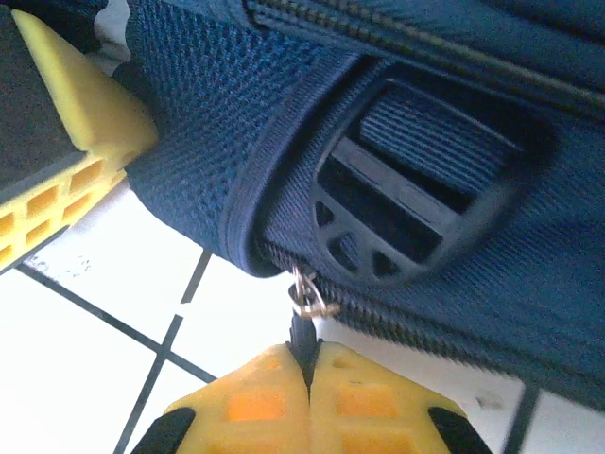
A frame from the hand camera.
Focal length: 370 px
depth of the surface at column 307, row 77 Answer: 79 millimeters or so.
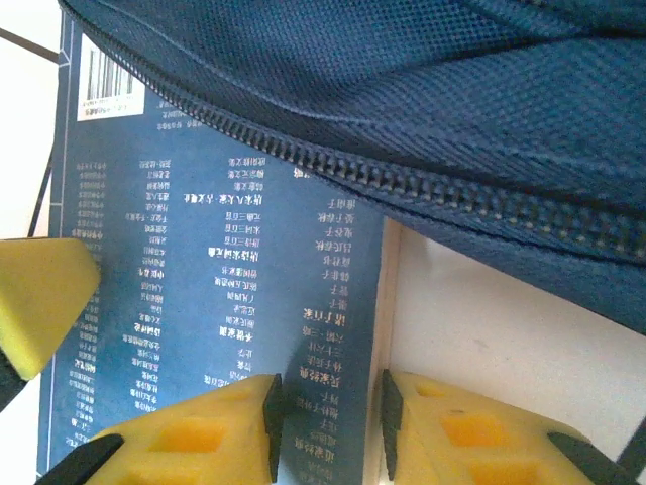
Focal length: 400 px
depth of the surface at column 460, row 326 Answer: 86 millimeters or so.
